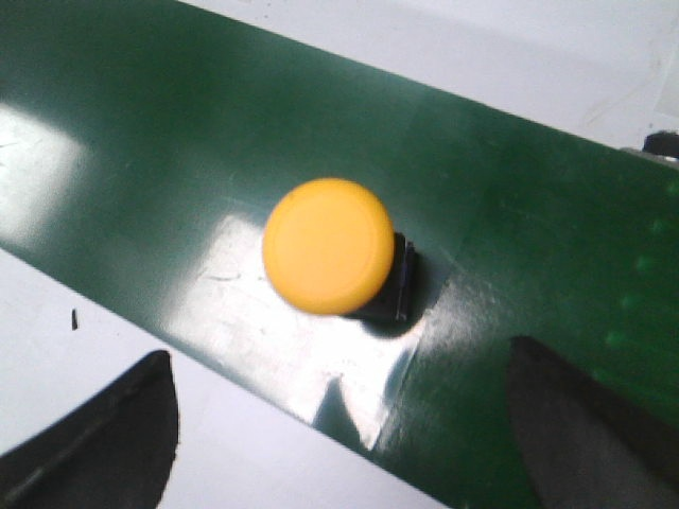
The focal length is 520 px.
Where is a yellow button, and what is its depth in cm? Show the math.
Location: (329, 233)
Endpoints: (328, 178), (328, 313)
Size in pixels = 313 - 178 = 135 px
Physical size ≈ 3.7 cm
Distance = focal length × physical size / size in pixels = 520 × 3.7 / 135 = 14.3 cm
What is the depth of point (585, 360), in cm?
19.1
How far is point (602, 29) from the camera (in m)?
0.284
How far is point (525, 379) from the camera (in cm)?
10.4
